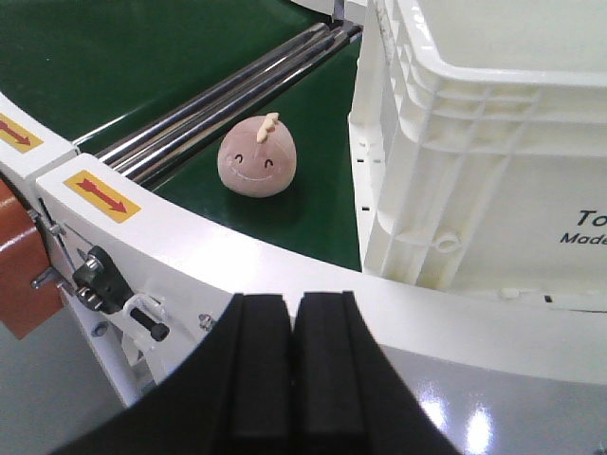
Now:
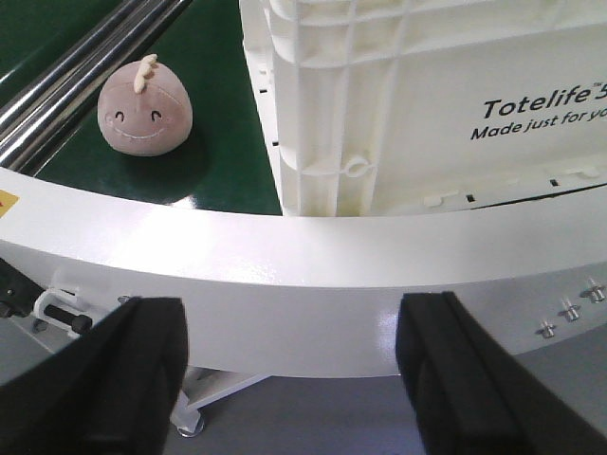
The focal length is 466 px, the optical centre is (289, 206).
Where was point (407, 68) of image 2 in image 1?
[515, 166]
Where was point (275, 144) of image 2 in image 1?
[365, 209]
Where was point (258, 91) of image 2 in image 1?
[355, 160]
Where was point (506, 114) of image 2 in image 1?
[599, 225]
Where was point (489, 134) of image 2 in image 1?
[579, 240]
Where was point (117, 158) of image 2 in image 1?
[222, 194]
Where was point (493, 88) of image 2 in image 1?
[591, 199]
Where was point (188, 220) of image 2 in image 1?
[279, 257]
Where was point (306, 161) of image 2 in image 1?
[401, 228]
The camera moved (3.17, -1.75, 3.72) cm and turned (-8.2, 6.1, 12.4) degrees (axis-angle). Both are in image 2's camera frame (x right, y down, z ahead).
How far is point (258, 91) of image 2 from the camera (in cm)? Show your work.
In image 1: (355, 160)
Lens distortion: small
With the camera's turn undone = (355, 160) rotated by (8.2, -6.1, -12.4) degrees = (287, 84)
Disparity in x = 287 - 258 = 29 px
Pixels from centre = 287 - 289 = -2 px
Depth = (focal length * move right - pixels from centre * move ahead) / disparity = (466 * 3.17 - (-2) * 3.72) / 29 = (1477.22 - (-7.44)) / 29 = 1484.66 / 29 = 51.2 cm
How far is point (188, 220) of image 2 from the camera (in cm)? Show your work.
In image 1: (279, 257)
Lens distortion: small
With the camera's turn undone = (279, 257) rotated by (8.2, -6.1, -12.4) degrees = (234, 197)
Disparity in x = 234 - 188 = 46 px
Pixels from centre = 234 - 289 = -55 px
Depth = (focal length * move right - pixels from centre * move ahead) / disparity = (466 * 3.17 - (-55) * 3.72) / 46 = (1477.22 - (-204.6)) / 46 = 1681.82 / 46 = 36.6 cm
